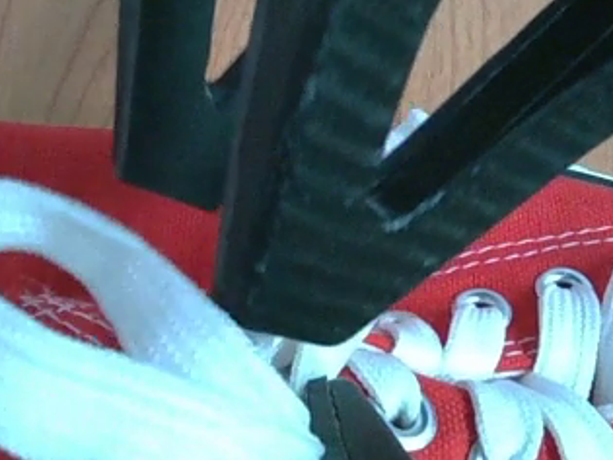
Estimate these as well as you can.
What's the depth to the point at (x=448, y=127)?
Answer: 7.4cm
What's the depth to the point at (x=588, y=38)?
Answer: 7.0cm
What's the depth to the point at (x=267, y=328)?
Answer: 7.4cm
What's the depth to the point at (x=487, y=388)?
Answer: 11.4cm
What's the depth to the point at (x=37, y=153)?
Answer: 12.9cm
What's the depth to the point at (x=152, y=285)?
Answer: 7.2cm
